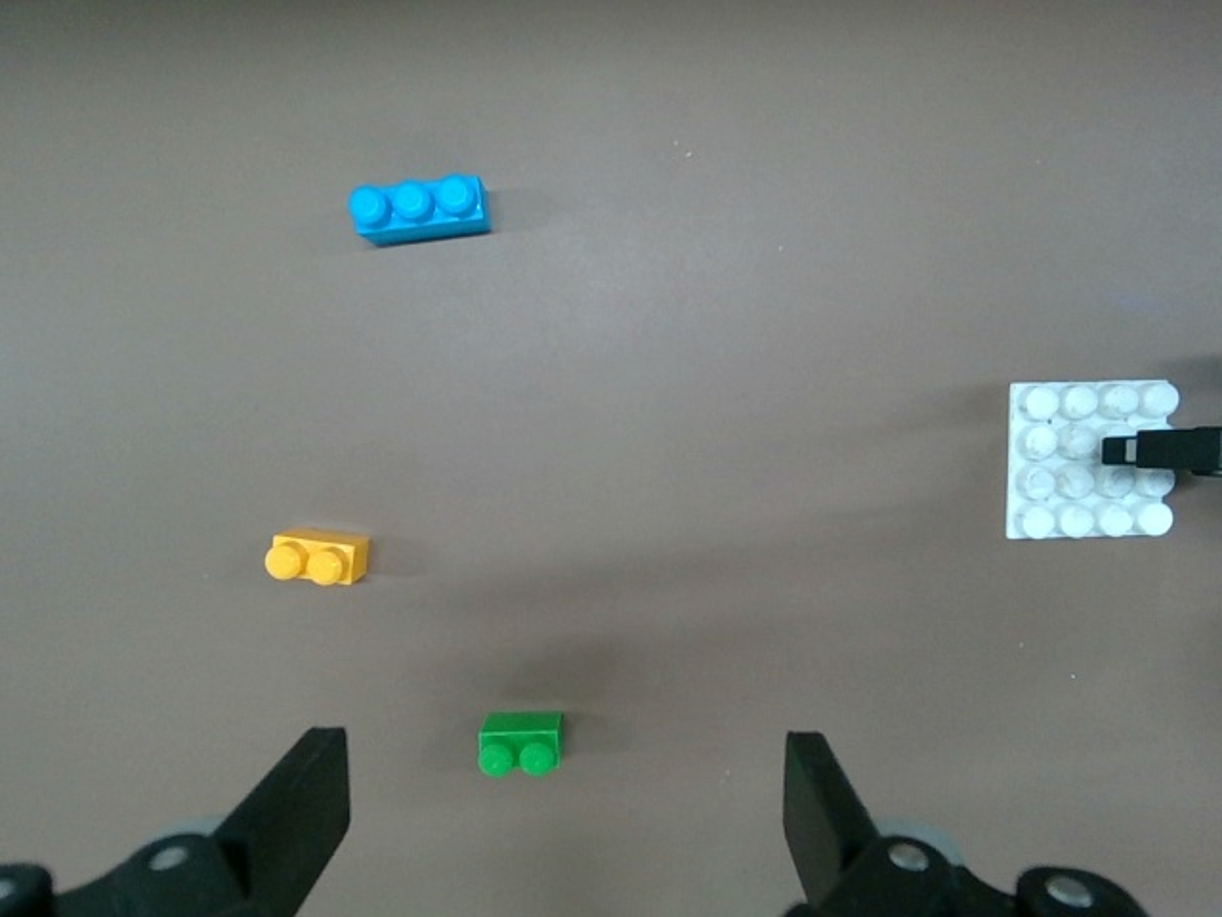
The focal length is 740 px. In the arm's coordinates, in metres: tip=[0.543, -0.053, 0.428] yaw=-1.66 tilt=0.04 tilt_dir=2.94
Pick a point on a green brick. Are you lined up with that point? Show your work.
Green brick: pixel (516, 740)
Going straight down, the gripper lands at: (607, 476)
Gap right in the picture ≈ -0.075 m
Gap up in the picture ≈ -0.202 m
Picture right, in the arm's axes = (cos(yaw), sin(yaw)) = (cos(-1.66), sin(-1.66)) = (-0.089, -0.996)
Picture up, in the arm's axes = (-sin(yaw), cos(yaw)) = (0.996, -0.089)
Move = gap right × picture right + gap up × picture up = -0.075 × (-0.089, -0.996) + (-0.202) × (0.996, -0.089) = (-0.195, 0.093) m
Target = tip + move = (0.543, -0.053) + (-0.195, 0.093) = (0.348, 0.040) m
Length of the move = √((-0.195)² + 0.093²) = 0.216 m
Lined up (within 0.02 m)? 0.216 ≥ 0.02, so no
